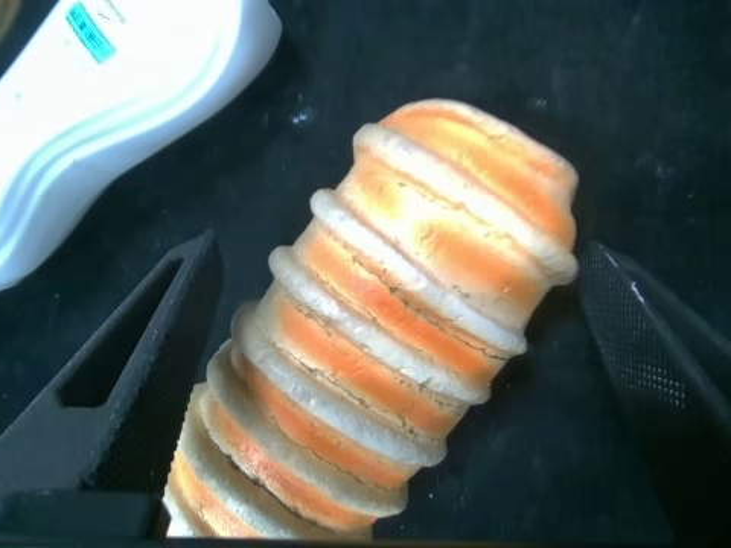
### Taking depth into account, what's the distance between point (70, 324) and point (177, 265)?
Roughly 0.072 m in a straight line.

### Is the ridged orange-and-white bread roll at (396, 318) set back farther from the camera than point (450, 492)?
Nope

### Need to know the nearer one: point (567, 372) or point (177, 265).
I'd say point (177, 265).

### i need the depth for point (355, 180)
Depth: 0.115 m.

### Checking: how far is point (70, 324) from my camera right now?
Close to 0.158 m.

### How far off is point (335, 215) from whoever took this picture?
I'd say 0.112 m.

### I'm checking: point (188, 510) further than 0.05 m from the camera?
Yep

